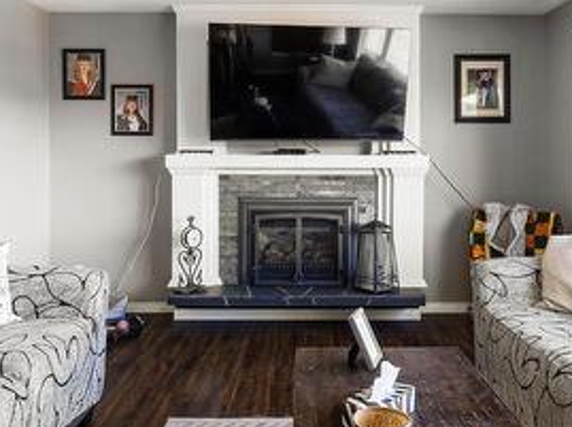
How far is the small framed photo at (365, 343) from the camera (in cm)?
192.7
